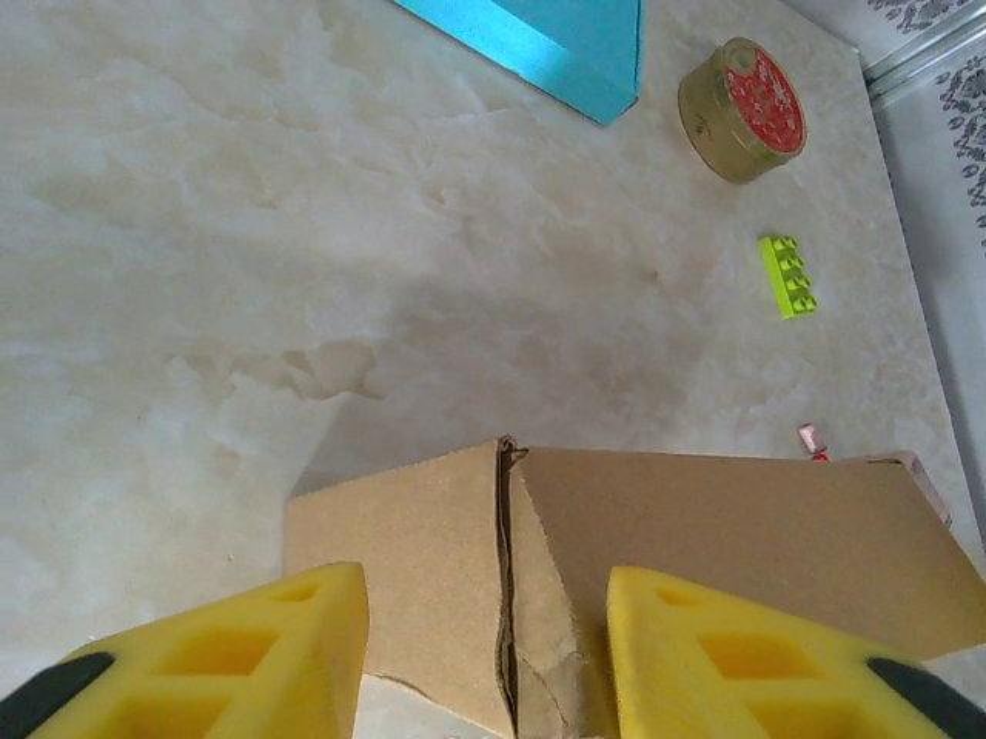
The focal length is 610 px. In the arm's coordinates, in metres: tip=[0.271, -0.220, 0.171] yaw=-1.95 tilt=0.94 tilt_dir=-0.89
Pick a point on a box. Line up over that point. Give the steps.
Box: at (573, 46)
Going straight down, the gripper lands at: (244, 584)
Gap right in the image ≈ 0.135 m
Gap up in the image ≈ 0.295 m
Image right, in the arm's axes = (cos(yaw), sin(yaw)) = (cos(-1.95), sin(-1.95)) = (-0.370, -0.929)
Image up, in the arm's axes = (-sin(yaw), cos(yaw)) = (0.929, -0.370)
Move = gap right × image right + gap up × image up = 0.135 × (-0.370, -0.929) + 0.295 × (0.929, -0.370) = (0.224, -0.235) m
Goal = tip + move = (0.271, -0.220) + (0.224, -0.235) = (0.495, -0.455) m
Length of the move = √(0.224² + (-0.235)²) = 0.325 m
Already lined up (within 0.02 m)? 0.325 ≥ 0.02, so no
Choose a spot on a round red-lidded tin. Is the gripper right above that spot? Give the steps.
Round red-lidded tin: at (737, 99)
Going straight down, the gripper lands at: (244, 584)
Gap right in the image ≈ 0.276 m
Gap up in the image ≈ 0.321 m
Image right, in the arm's axes = (cos(yaw), sin(yaw)) = (cos(-1.95), sin(-1.95)) = (-0.370, -0.929)
Image up, in the arm's axes = (-sin(yaw), cos(yaw)) = (0.929, -0.370)
Move = gap right × image right + gap up × image up = 0.276 × (-0.370, -0.929) + 0.321 × (0.929, -0.370) = (0.196, -0.375) m
Goal = tip + move = (0.271, -0.220) + (0.196, -0.375) = (0.467, -0.595) m
Length of the move = √(0.196² + (-0.375)²) = 0.423 m
Lined up (within 0.02 m)? 0.423 ≥ 0.02, so no
